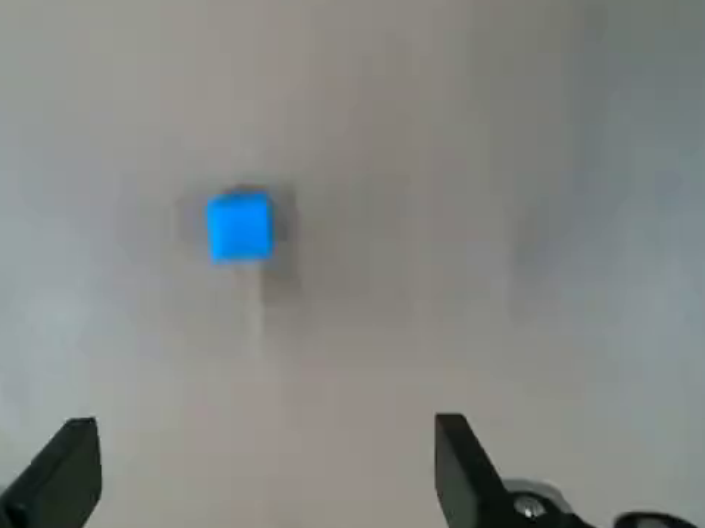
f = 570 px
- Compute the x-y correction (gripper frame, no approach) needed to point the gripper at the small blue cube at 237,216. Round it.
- left by 1 in and up by 2 in
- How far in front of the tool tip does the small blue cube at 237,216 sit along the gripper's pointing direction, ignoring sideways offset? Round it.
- 2 in
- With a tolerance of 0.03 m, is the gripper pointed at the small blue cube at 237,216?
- nope
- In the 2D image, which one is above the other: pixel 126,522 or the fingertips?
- the fingertips
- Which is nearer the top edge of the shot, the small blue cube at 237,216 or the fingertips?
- the small blue cube at 237,216
